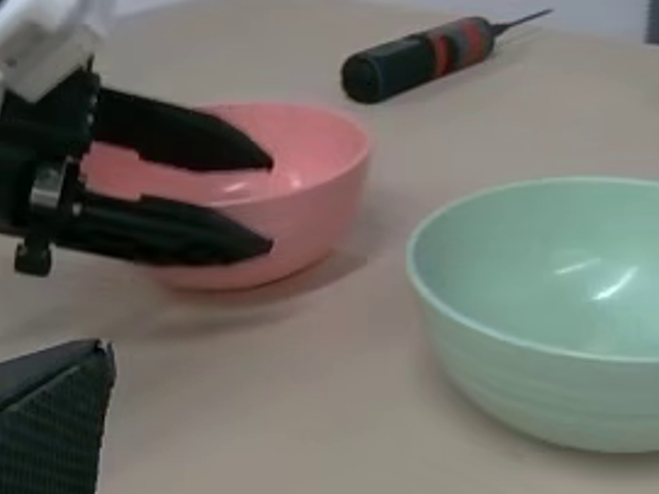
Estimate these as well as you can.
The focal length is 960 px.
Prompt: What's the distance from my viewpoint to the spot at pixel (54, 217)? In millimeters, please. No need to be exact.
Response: Estimated at 326 millimeters.

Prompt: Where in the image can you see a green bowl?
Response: (609, 295)

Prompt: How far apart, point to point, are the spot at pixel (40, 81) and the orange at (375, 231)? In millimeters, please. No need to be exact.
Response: No orange in view, so I can't say.

